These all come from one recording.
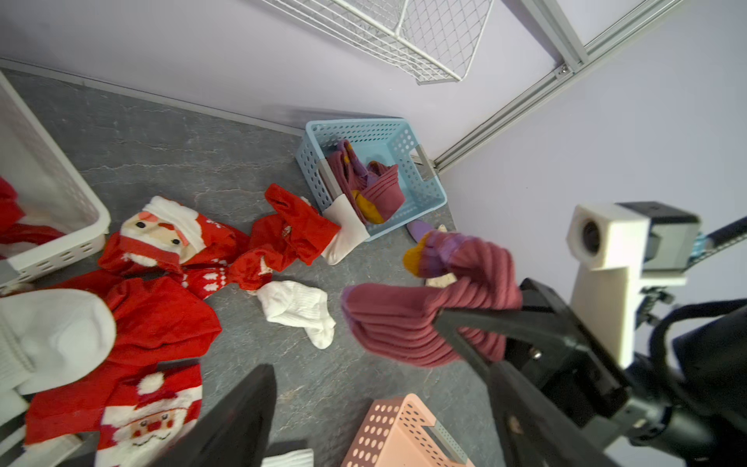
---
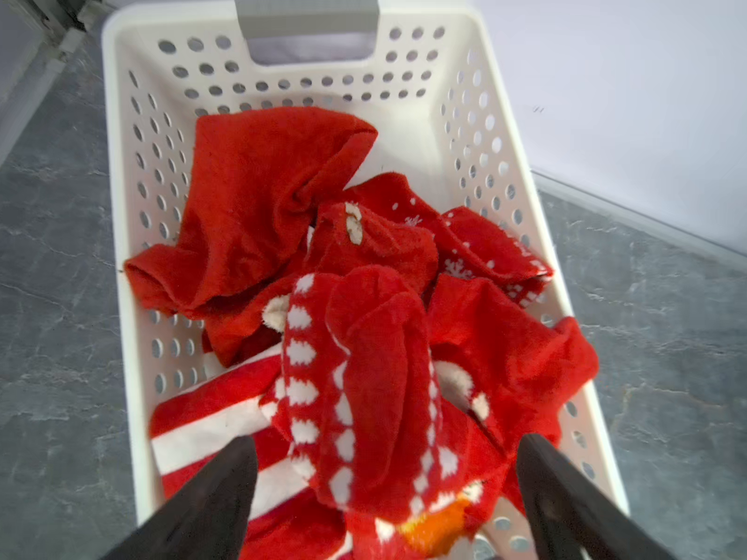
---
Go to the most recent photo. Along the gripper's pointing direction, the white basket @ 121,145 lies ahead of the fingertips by 9.5cm.
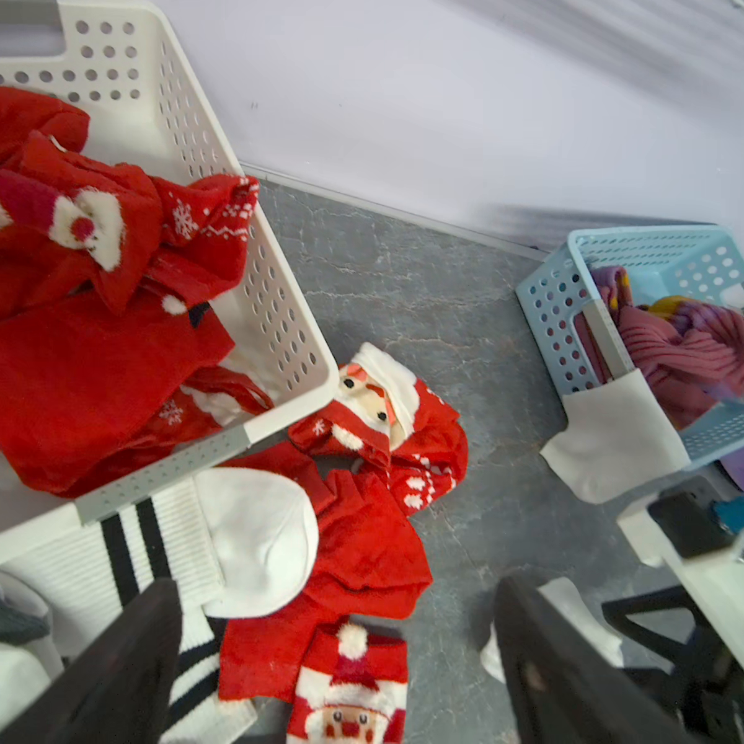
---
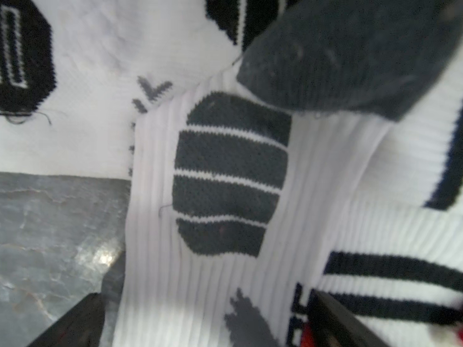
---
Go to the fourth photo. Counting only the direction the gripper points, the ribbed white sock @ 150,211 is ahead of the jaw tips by 0.8cm.
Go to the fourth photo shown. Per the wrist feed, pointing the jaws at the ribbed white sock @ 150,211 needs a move up.
